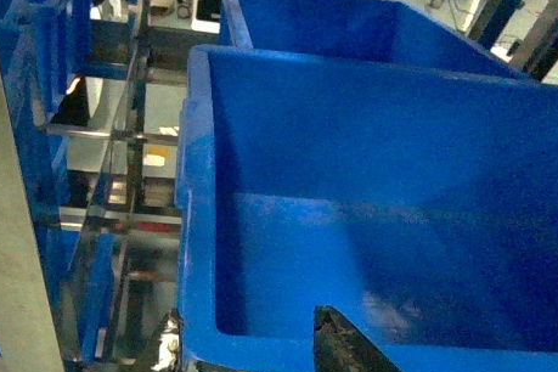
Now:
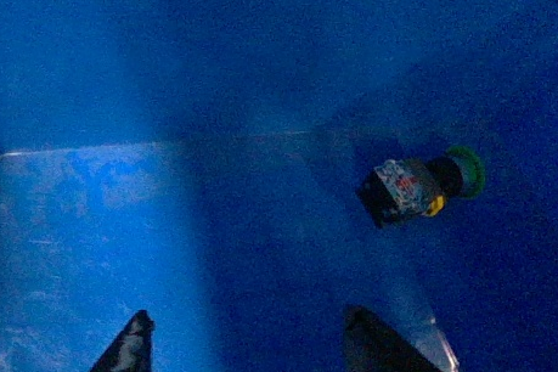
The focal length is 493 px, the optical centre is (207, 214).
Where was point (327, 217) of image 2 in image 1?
[434, 250]
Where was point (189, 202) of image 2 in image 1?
[352, 231]
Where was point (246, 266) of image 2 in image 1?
[387, 265]
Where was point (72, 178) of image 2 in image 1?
[286, 210]
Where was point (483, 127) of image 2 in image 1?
[535, 220]
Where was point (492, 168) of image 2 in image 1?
[542, 242]
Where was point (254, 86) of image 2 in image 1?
[393, 173]
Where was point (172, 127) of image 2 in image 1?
[342, 192]
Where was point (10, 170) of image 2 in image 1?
[253, 203]
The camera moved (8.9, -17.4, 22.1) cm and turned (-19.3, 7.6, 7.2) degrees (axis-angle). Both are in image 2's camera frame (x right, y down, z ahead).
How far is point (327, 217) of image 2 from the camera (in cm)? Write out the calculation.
Same point in image 1: (434, 250)
Lens distortion: small
Without the rotation = (434, 250) rotated by (19.3, -7.6, -7.2) degrees = (358, 58)
Shift in y = 58 - 217 = -159 px
Pixels from centre = 58 - 214 = -156 px
Depth = (focal length * move down - pixels from centre * move ahead) / shift = (493 * (-17.4) - (-156) * 22.1) / (-159) = (-8578.2 - (-3447.6)) / (-159) = -5130.6 / (-159) = 32.3 cm
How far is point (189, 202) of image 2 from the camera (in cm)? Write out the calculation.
Same point in image 1: (352, 231)
Lens distortion: small
Without the rotation = (352, 231) rotated by (19.3, -7.6, -7.2) degrees = (279, 47)
Shift in y = 47 - 202 = -155 px
Pixels from centre = 47 - 214 = -167 px
Depth = (focal length * move down - pixels from centre * move ahead) / shift = (493 * (-17.4) - (-167) * 22.1) / (-155) = (-8578.2 - (-3690.7)) / (-155) = -4887.5 / (-155) = 31.5 cm
